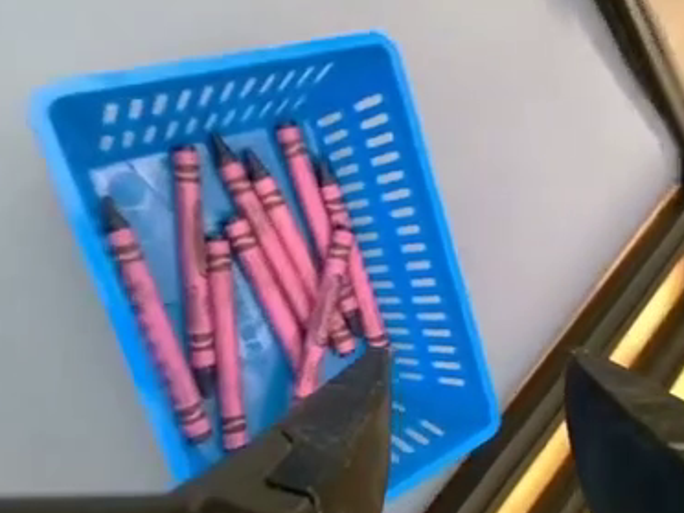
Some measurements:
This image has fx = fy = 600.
Question: Does the blue tray seen at (x=282, y=267) lie on the left-hand or right-hand side of the gripper?
[A] right
[B] left
Answer: [B]

Question: How far does the hand need to go straight ahead to be even with the blue tray seen at (x=282, y=267)?
[A] 12.3 centimeters
[B] 7.0 centimeters
[C] 3.9 centimeters
[D] 21.9 centimeters
Answer: [A]

